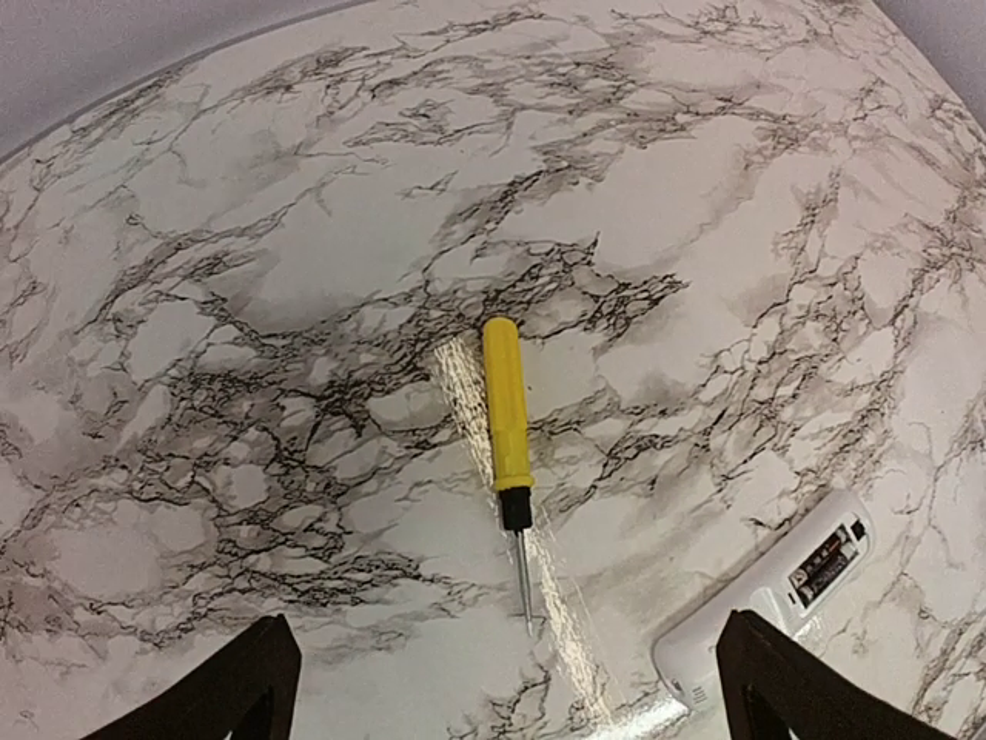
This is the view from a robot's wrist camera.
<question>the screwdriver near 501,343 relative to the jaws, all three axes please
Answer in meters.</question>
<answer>It needs 0.003 meters left, 0.004 meters up and 0.165 meters forward.</answer>
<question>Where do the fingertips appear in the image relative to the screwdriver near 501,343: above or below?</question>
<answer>The fingertips appear below the screwdriver near 501,343 in the image.</answer>
